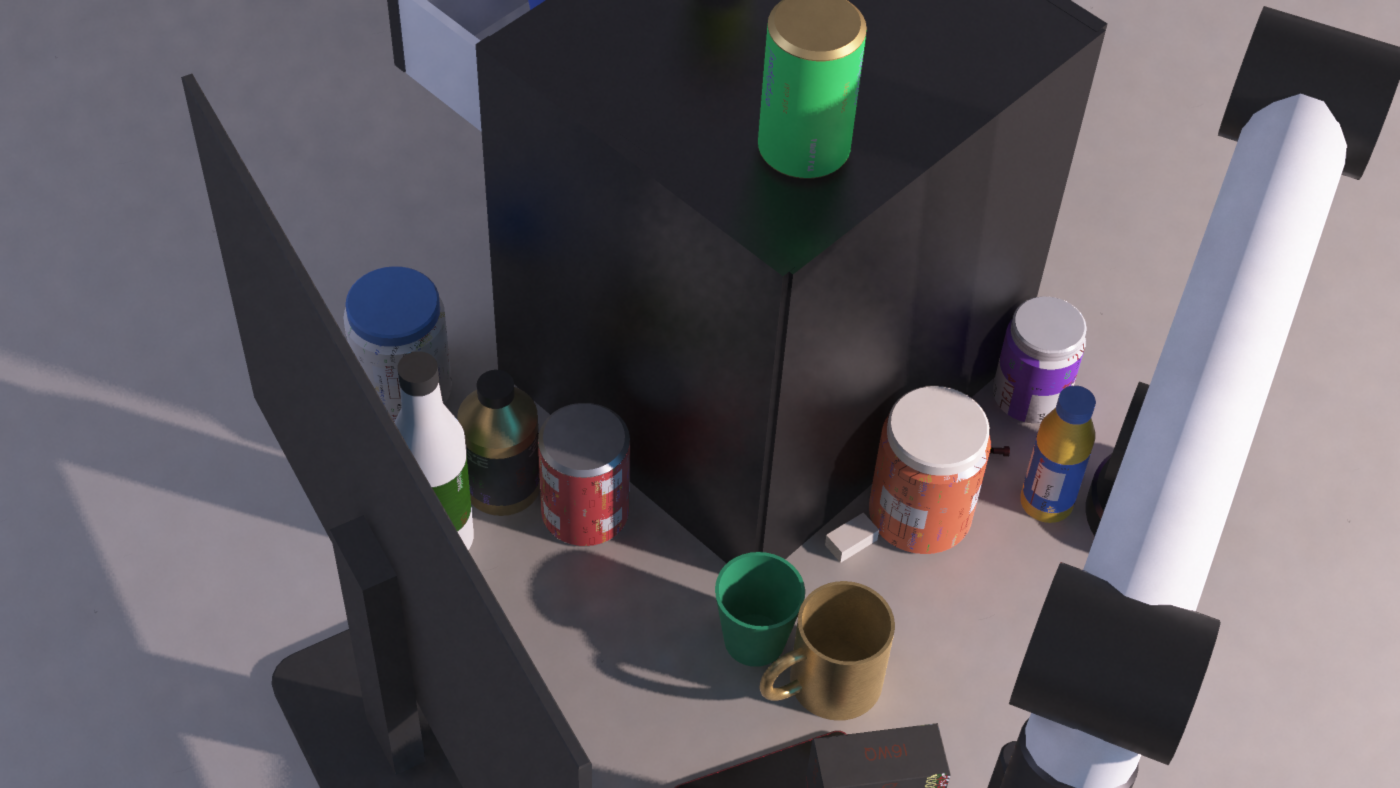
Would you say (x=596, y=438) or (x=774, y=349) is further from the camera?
(x=596, y=438)

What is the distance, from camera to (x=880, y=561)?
1.738 meters

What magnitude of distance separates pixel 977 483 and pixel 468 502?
0.414m

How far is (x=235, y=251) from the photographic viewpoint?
4.875 feet

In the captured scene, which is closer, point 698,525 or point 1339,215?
point 698,525

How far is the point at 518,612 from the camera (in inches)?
66.77

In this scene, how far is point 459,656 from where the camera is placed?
1.298m

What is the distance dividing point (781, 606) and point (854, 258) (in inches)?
13.46

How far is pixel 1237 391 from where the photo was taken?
1.202 m

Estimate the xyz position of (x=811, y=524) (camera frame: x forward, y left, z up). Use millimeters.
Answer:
(1732, -93, -109)

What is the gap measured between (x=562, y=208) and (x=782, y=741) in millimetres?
452

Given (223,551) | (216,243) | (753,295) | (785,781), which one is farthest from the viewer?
(216,243)

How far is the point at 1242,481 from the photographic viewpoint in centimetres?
180.1

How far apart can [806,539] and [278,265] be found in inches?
22.77

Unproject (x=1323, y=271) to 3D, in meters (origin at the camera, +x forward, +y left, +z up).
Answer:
(1.950, -0.587, 0.115)

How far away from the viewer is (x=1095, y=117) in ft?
6.764

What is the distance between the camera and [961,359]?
1.764m

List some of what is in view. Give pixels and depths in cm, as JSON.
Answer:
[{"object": "bottle", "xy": [500, 445], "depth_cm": 167.3}]
